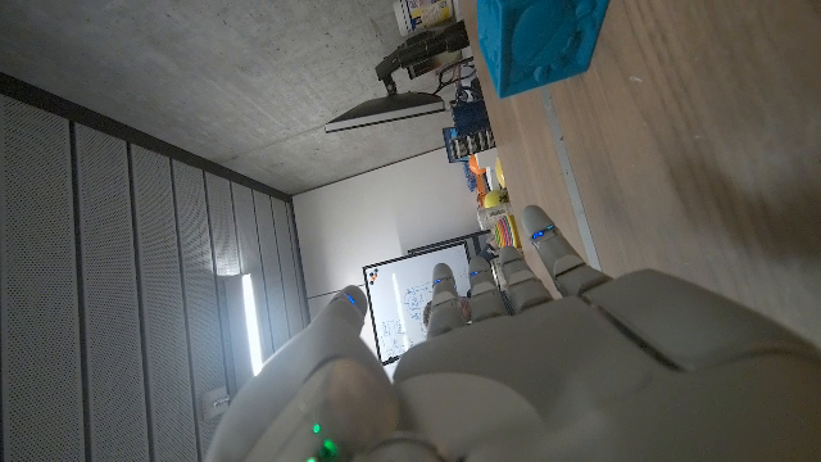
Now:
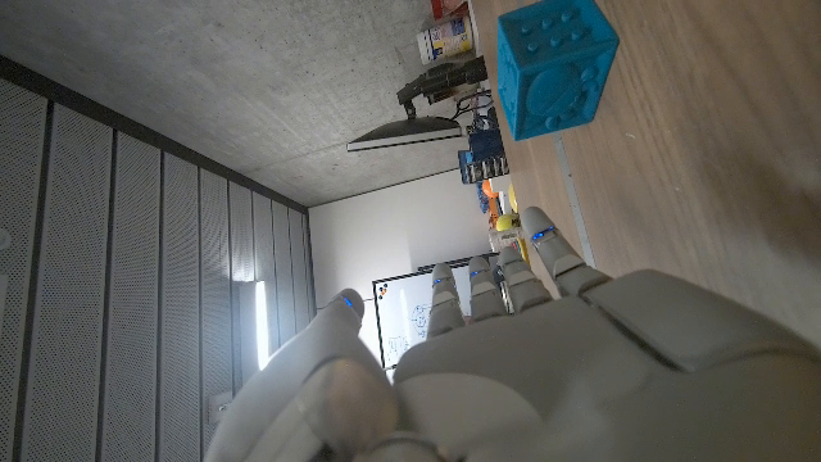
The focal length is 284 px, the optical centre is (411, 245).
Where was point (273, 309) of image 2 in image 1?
[263, 302]
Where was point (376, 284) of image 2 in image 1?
[366, 269]
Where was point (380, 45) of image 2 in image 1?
[354, 16]
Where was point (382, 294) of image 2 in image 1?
[373, 279]
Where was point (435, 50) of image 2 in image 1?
[413, 20]
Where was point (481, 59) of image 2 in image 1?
[462, 24]
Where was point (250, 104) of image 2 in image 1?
[219, 87]
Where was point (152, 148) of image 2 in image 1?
[116, 140]
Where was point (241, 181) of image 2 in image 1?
[219, 171]
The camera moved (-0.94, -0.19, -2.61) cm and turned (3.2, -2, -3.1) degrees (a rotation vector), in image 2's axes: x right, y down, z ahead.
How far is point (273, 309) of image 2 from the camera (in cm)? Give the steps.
Match in image 1: (263, 302)
Lens distortion: small
Corrected for the turn = (263, 302) rotated by (-3.2, 2, 3.1) degrees = (270, 310)
Disparity in x = 270 - 273 = -3 px, too small to triangulate
Depth by eye: about 204.1 cm
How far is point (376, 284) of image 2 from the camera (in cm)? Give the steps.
Match in image 1: (366, 269)
Lens distortion: small
Corrected for the turn = (366, 269) rotated by (-3.2, 2, 3.1) degrees = (374, 283)
Disparity in x = 374 - 376 = -2 px, too small to triangulate
Depth by eye: about 218.0 cm
